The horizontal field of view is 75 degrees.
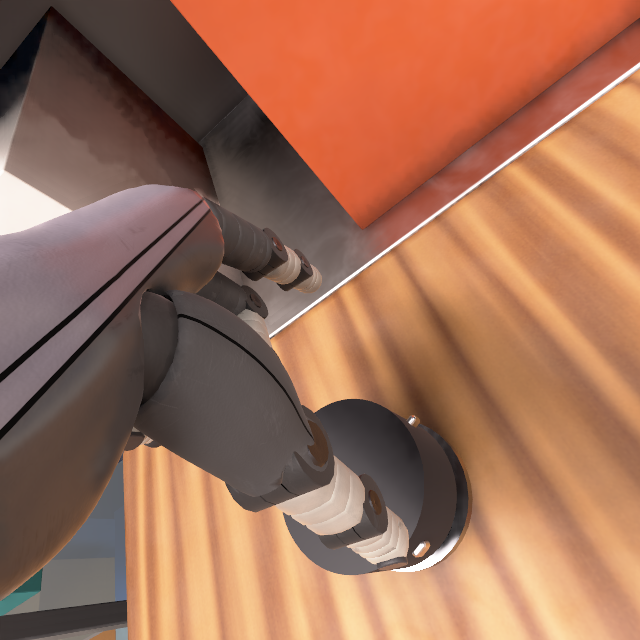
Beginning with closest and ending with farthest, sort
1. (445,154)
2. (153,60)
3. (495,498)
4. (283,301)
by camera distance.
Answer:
(495,498), (445,154), (283,301), (153,60)

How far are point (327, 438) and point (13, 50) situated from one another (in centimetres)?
87.1

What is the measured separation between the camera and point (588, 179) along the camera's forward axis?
0.257 m

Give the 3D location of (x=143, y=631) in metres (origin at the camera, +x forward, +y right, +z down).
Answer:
(0.305, -0.130, 0.229)

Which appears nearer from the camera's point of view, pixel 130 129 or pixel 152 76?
pixel 130 129

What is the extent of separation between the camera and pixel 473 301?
26.6cm

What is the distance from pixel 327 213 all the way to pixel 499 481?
41.2cm

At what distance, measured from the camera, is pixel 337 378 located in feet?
0.984

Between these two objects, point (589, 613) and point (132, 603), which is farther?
point (132, 603)

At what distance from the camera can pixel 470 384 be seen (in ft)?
0.809

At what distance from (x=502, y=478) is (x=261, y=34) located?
1.149 ft

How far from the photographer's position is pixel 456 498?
0.675ft

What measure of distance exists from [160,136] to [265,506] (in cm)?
70.5

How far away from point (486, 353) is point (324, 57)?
27.6 cm

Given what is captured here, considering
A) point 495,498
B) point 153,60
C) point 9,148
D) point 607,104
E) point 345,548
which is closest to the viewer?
point 345,548

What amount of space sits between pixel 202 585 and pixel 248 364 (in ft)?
0.934

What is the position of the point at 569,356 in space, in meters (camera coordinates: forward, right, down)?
(0.224, 0.135, 0.020)

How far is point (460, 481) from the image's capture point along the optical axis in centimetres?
22.1

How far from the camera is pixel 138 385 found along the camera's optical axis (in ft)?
0.219

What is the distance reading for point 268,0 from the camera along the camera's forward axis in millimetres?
306

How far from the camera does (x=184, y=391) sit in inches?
2.93

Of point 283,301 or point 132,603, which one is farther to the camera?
point 283,301

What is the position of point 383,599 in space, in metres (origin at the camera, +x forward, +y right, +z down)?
(0.226, 0.035, 0.152)
